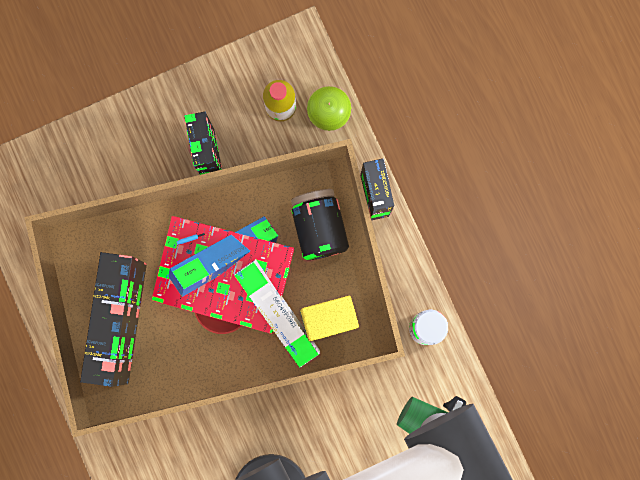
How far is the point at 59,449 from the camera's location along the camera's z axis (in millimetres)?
3040

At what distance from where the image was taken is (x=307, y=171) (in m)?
2.212

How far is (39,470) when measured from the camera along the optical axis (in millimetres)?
3035

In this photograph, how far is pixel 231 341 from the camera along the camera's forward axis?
2182 millimetres

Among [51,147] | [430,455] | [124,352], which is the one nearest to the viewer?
[430,455]

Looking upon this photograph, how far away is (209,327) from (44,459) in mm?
1088

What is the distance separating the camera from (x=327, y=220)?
2117 mm

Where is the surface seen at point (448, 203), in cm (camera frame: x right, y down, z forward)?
(34.1, -9.7, 309.9)

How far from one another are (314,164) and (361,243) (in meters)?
0.174

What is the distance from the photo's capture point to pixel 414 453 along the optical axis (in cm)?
151.0

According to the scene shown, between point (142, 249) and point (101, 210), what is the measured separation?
109 mm

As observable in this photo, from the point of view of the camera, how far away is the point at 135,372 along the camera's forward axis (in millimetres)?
2176

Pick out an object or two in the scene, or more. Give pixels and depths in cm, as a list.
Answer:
- box [377, 189]: 204.3 cm

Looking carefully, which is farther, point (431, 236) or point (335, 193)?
point (431, 236)

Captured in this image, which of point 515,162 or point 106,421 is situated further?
point 515,162

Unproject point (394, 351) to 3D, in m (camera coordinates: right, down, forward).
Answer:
(0.138, 0.206, 2.165)

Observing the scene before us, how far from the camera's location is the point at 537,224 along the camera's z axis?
309.3cm

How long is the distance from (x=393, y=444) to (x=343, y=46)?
132.7 cm
